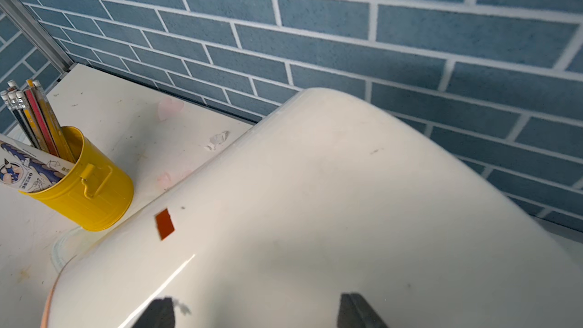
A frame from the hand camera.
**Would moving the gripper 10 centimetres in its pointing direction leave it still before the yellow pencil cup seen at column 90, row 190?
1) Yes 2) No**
1)

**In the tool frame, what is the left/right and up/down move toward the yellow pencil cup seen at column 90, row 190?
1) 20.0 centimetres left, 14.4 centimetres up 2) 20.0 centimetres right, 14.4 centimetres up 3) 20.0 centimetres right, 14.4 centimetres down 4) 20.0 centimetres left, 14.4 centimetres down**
4)

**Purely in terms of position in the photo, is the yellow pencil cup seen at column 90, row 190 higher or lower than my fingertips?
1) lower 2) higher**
2)

